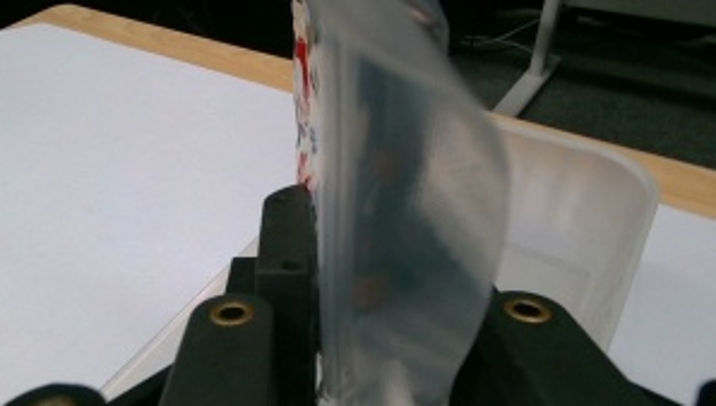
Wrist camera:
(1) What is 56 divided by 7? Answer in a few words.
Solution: It is eight
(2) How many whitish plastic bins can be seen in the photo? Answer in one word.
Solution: One
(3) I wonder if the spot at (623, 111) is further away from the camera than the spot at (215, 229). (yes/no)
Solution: Yes.
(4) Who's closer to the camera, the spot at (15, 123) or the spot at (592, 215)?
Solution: The spot at (592, 215).
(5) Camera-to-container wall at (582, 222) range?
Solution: 9.0 inches.
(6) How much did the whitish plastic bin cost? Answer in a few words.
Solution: Can't tell from the photo
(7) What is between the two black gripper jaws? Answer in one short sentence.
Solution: A clear, flexible plastic item is between the jaws.
